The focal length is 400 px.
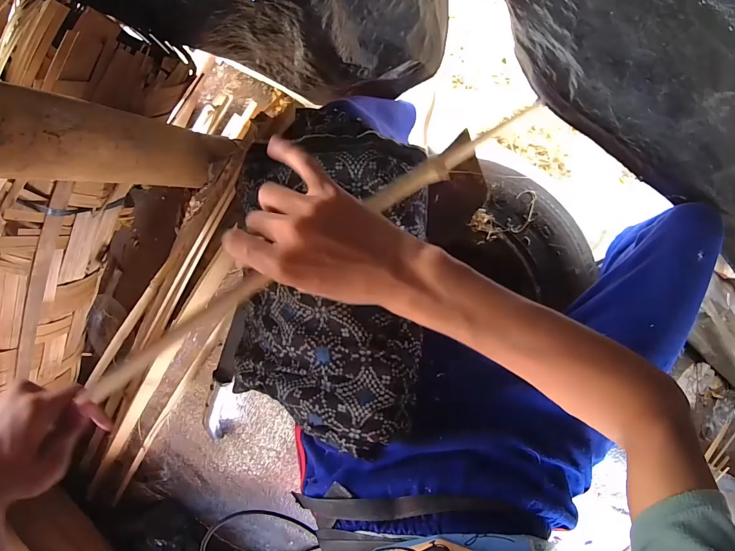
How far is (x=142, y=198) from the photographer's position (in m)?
0.628

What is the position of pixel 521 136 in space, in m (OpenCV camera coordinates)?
(0.389, -0.342, 0.900)

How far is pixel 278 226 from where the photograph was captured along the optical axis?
0.255 m

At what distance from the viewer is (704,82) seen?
0.234 meters

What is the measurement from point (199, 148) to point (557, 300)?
63.4 centimetres

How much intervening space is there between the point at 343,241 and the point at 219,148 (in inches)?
13.47

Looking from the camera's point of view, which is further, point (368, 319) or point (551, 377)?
point (368, 319)

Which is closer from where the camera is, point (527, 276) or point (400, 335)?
point (400, 335)

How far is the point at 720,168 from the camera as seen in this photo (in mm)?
319

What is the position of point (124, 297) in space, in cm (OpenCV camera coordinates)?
(-45.3, 5.7, 64.5)

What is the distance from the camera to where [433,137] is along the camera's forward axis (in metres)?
1.049

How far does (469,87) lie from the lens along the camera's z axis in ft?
3.212

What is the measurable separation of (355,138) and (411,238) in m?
0.187

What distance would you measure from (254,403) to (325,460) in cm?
22.8

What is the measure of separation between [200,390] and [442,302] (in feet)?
1.701

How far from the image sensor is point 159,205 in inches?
24.32

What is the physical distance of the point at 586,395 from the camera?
252 millimetres

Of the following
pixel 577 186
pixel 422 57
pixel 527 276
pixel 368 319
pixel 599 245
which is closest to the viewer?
pixel 368 319

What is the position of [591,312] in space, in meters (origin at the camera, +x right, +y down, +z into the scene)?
(0.264, 0.053, 0.417)

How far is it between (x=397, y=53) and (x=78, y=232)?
1.847ft

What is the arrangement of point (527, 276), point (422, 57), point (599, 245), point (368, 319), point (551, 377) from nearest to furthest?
point (551, 377), point (368, 319), point (422, 57), point (527, 276), point (599, 245)

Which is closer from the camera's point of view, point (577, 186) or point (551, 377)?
point (551, 377)

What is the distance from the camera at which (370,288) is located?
0.268 metres
